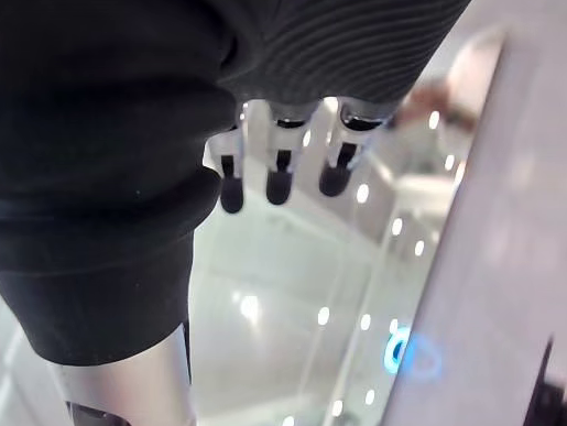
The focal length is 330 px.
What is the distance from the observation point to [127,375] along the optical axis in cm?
7.1

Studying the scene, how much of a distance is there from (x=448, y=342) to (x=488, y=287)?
3.15 inches

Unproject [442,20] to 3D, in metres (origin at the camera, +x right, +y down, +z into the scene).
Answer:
(0.035, -0.042, 0.080)

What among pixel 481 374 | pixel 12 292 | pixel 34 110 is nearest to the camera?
pixel 34 110

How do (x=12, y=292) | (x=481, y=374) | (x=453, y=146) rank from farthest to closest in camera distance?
(x=453, y=146) > (x=481, y=374) > (x=12, y=292)

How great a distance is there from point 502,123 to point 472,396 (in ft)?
1.077

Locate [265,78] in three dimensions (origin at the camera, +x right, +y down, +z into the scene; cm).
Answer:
(-0.4, -3.2, 8.2)

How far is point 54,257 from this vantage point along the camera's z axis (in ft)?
0.187

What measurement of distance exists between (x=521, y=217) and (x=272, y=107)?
16.14 inches

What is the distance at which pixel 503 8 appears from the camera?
1.548 ft

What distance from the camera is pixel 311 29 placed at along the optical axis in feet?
0.209

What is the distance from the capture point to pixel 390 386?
431 millimetres

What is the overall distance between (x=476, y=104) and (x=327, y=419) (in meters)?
0.473

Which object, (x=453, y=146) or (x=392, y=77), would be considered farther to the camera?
(x=453, y=146)

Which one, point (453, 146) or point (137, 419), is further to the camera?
point (453, 146)

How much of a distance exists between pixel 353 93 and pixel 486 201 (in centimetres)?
40.2

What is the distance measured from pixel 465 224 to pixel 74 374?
0.459m

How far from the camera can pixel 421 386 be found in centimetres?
41.2

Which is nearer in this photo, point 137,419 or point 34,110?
point 34,110

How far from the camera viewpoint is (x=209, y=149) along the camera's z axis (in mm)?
136

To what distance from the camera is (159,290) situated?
0.070 metres

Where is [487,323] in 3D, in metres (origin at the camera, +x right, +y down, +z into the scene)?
(0.234, 0.128, 0.394)

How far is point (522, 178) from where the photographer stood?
414 millimetres
